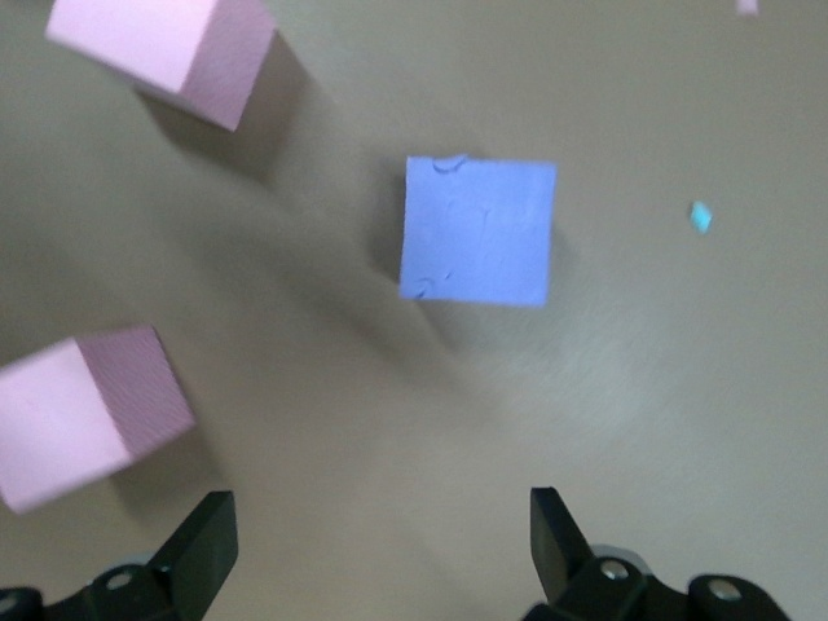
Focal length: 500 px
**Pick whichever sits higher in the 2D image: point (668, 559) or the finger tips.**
The finger tips

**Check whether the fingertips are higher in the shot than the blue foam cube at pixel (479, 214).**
No

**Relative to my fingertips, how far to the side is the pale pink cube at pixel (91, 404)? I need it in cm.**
Left by 13.4 cm

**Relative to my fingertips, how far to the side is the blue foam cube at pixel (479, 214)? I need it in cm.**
Right by 3.7 cm

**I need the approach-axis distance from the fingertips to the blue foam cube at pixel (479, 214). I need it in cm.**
5.5 cm

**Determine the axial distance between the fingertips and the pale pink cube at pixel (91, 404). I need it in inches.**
2.4 in

